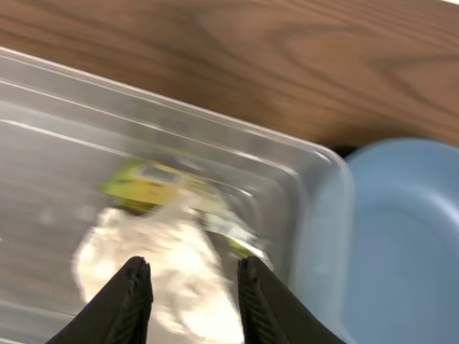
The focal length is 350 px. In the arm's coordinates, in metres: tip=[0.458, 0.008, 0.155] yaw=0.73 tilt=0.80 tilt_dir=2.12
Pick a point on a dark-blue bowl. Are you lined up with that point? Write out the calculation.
Dark-blue bowl: at (441, 273)
Going straight down, the gripper lands at: (154, 270)
Error right in the image ≈ 0.232 m
Error up in the image ≈ -0.001 m
Image right, in the arm's axes = (cos(yaw), sin(yaw)) = (cos(0.73), sin(0.73)) = (0.745, 0.667)
Image up, in the arm's axes = (-sin(yaw), cos(yaw)) = (-0.667, 0.745)
Move = error right × image right + error up × image up = 0.232 × (0.745, 0.667) + (-0.001) × (-0.667, 0.745) = (0.174, 0.154) m
Goal = tip + move = (0.458, 0.008) + (0.174, 0.154) = (0.632, 0.162) m
Distance to move = √(0.174² + 0.154²) = 0.232 m
Lined up (within 0.02 m)? 0.232 ≥ 0.02, so no
